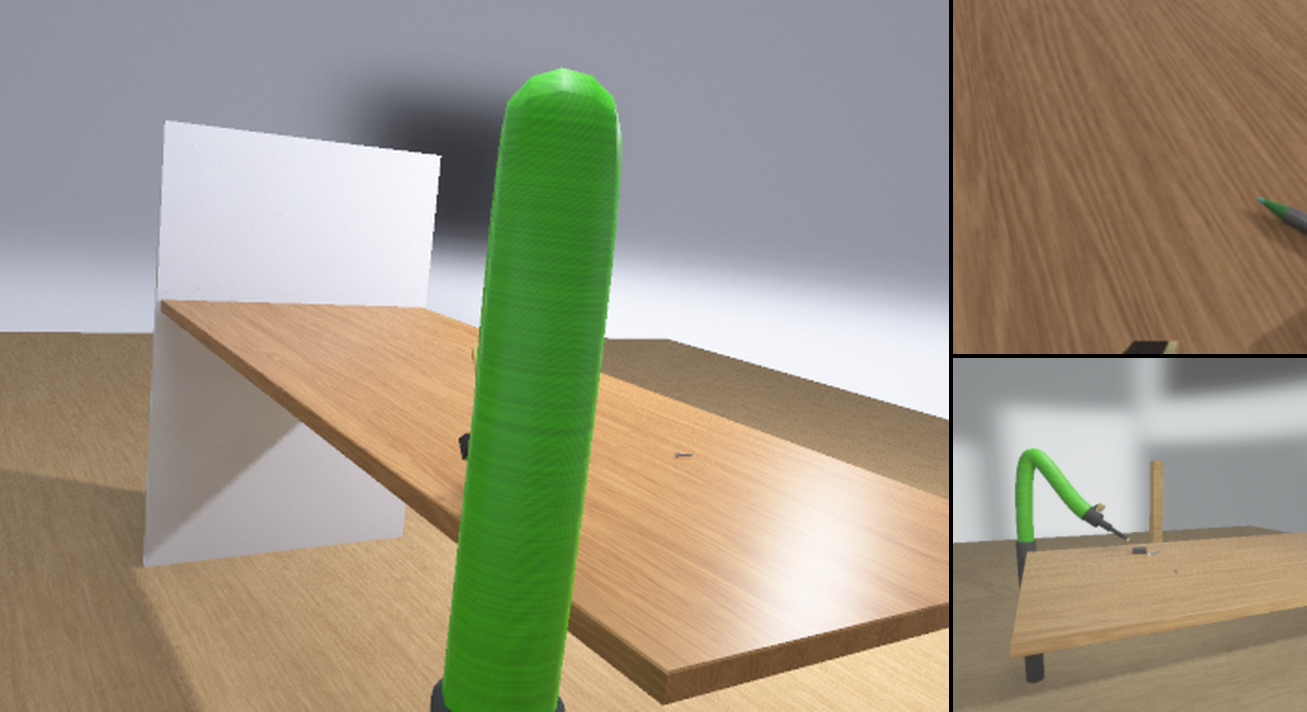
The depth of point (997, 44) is forty centimetres.
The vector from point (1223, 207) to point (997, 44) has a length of nineteen centimetres.
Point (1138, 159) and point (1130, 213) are five centimetres apart.
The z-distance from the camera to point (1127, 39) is forty-four centimetres.
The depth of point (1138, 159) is thirty-two centimetres.
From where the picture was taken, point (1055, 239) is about twenty-six centimetres away.
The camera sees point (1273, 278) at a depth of twenty-six centimetres.
